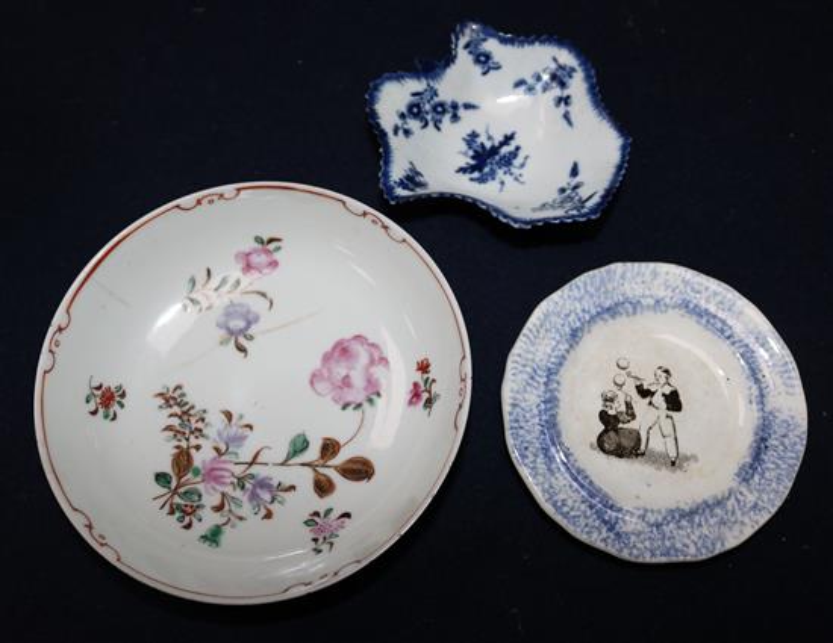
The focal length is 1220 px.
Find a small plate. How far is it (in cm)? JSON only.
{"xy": [253, 392], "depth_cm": 44.5}
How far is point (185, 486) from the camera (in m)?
0.436
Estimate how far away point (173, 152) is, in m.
0.475
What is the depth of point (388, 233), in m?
0.435
